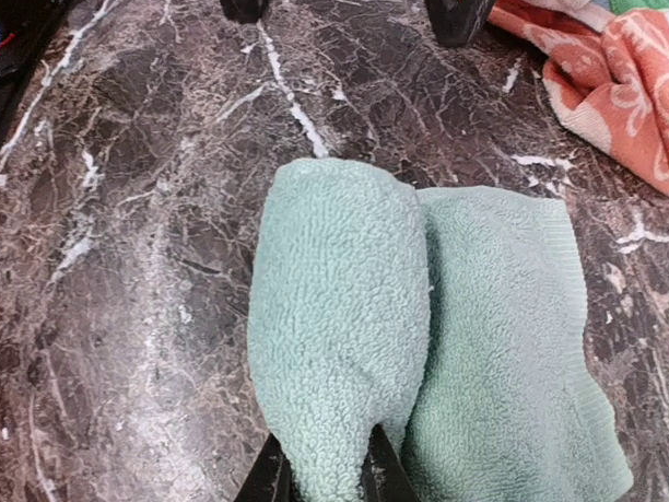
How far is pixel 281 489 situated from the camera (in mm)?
66

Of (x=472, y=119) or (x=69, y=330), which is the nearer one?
(x=69, y=330)

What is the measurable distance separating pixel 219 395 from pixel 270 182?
0.298 ft

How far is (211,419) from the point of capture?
0.386ft

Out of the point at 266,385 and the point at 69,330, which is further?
the point at 69,330

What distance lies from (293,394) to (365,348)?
0.019 m

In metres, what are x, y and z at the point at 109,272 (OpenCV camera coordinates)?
(-0.095, 0.009, 0.139)

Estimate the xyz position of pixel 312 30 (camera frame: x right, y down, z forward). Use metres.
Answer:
(-0.014, -0.143, 0.214)

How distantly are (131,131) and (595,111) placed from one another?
0.831ft

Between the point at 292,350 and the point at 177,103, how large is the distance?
0.163 m

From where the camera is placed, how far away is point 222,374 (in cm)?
12.5

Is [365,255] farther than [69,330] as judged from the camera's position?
No

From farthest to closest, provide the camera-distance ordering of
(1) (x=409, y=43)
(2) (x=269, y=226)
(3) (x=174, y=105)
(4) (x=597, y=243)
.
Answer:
1. (1) (x=409, y=43)
2. (3) (x=174, y=105)
3. (4) (x=597, y=243)
4. (2) (x=269, y=226)

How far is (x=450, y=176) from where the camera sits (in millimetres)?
165

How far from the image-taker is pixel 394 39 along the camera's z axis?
0.212 metres

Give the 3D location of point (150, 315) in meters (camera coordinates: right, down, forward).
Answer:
(-0.072, 0.025, 0.132)

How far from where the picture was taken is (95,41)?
8.48 inches

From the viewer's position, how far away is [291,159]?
6.53 inches

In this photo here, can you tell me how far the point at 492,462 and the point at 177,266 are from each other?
0.131 metres

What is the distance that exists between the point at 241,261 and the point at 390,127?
97 millimetres

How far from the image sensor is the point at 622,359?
13.0cm

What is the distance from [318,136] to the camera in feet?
0.565

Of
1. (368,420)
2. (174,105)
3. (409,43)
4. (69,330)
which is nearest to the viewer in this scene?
(368,420)
